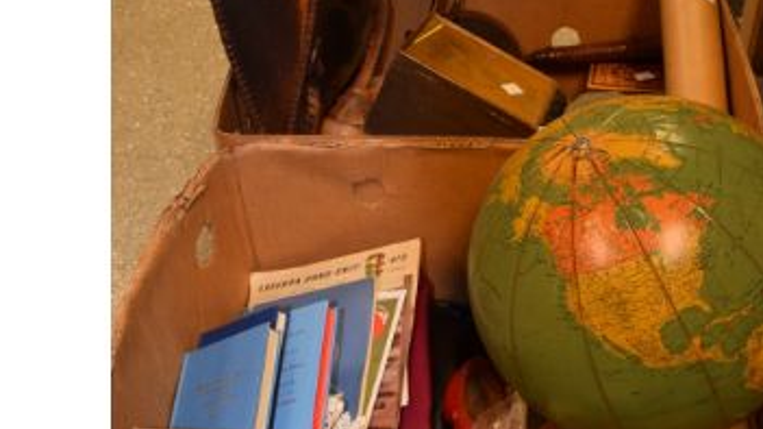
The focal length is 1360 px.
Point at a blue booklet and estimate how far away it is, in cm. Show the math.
Location: (344, 336)
Edges: (338, 286), (357, 414)
Apparent size = sqrt((357 - 338)^2 + (414 - 286)^2) = 129 px
Actual size: about 12.9 cm
Distance = focal length * actual size / apparent size = 1360 * 12.9 / 129 = 136.0 cm
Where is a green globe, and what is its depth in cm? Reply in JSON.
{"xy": [646, 271], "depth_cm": 110.5}
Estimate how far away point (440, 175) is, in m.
1.43
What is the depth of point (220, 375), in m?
1.31
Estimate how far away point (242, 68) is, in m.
1.49
